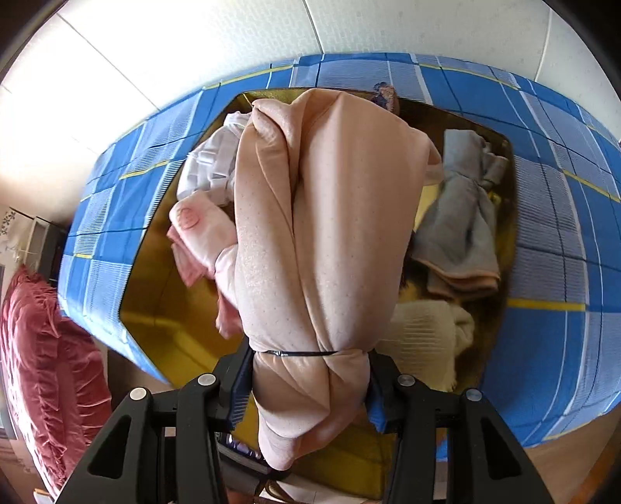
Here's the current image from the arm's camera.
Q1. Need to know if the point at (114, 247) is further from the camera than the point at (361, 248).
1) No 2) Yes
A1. 2

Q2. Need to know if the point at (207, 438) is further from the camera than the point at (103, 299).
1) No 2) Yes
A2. 1

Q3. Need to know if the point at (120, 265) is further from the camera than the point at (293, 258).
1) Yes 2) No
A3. 1

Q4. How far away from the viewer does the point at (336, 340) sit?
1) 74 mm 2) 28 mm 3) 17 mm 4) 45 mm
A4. 1

